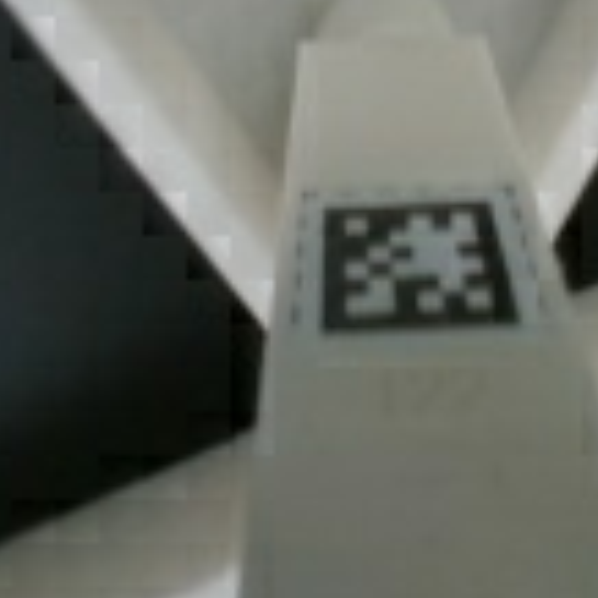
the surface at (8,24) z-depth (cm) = 17.0
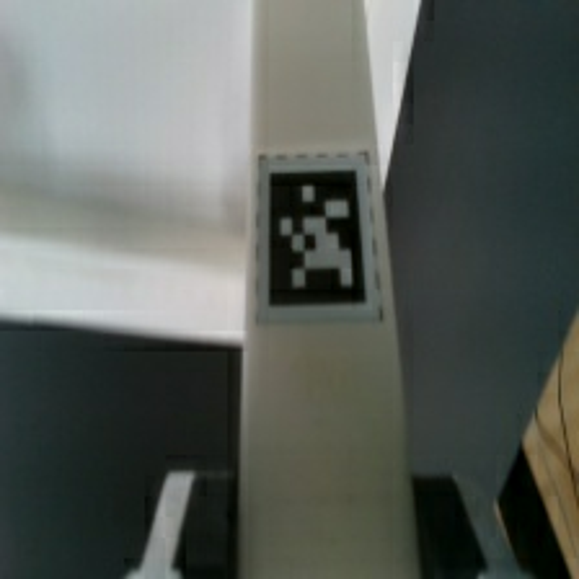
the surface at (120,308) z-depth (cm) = 21.7
